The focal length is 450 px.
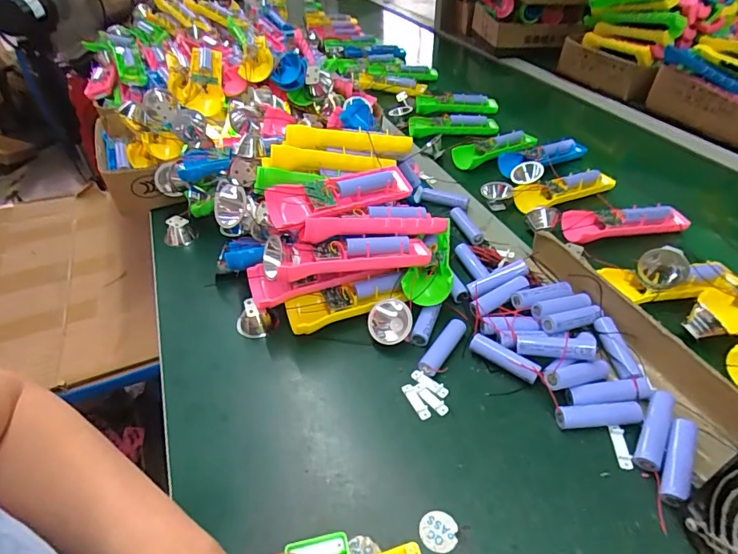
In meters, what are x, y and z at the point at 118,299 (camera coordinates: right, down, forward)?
(-0.435, 0.040, 0.779)

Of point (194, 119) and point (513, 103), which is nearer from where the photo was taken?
point (194, 119)

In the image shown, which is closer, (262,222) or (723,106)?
(262,222)

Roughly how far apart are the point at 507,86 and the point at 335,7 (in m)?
1.43

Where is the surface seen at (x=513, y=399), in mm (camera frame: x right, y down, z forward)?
(129, 110, 403)

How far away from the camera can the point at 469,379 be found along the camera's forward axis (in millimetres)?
420

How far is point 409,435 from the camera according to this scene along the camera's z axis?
1.257 ft

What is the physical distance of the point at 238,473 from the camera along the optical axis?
1.185 ft

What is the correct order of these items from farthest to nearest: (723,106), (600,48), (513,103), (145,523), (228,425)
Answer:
(513,103)
(600,48)
(723,106)
(228,425)
(145,523)

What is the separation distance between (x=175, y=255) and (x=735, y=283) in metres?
0.65

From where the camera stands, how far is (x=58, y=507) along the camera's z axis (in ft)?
0.92

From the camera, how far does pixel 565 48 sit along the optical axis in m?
0.96

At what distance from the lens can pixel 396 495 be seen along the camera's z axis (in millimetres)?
345

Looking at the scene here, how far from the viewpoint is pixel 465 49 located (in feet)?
3.90

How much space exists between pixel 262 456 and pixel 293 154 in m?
0.31

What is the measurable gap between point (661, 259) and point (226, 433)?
18.02 inches

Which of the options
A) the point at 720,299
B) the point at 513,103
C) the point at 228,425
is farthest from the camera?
the point at 513,103

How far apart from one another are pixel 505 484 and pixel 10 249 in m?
1.01

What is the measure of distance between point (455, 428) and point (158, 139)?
561 mm

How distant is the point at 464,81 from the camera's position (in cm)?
136.8

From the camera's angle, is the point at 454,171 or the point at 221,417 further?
the point at 454,171

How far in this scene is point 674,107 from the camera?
0.79 m

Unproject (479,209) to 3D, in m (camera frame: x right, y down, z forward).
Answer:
(0.153, -0.094, 0.623)
